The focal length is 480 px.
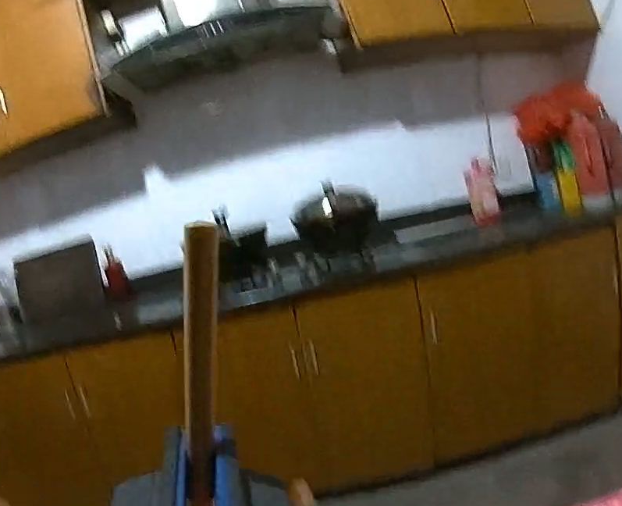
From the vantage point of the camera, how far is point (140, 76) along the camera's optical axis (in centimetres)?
162.0

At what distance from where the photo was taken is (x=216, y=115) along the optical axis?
1.909 meters

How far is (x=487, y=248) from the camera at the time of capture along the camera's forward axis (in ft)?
4.696

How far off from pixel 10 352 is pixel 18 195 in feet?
2.799

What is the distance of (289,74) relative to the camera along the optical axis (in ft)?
6.286

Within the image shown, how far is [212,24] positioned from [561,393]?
1.710 m

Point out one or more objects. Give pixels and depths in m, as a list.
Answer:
- chopstick [200, 375]: 0.092 m

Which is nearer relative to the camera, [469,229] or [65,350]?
[65,350]

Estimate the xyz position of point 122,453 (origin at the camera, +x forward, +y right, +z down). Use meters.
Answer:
(1.411, -0.617, 0.668)

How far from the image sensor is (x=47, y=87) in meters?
1.488

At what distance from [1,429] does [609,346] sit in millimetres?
2246

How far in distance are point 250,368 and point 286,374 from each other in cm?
11.1

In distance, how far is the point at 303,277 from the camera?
149.7 cm

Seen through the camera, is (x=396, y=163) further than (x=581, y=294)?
Yes

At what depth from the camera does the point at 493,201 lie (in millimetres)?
1896

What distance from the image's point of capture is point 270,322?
1407mm

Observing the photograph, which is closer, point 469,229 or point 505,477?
point 505,477

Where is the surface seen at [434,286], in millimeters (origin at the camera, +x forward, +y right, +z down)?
(1430, 378, 91)
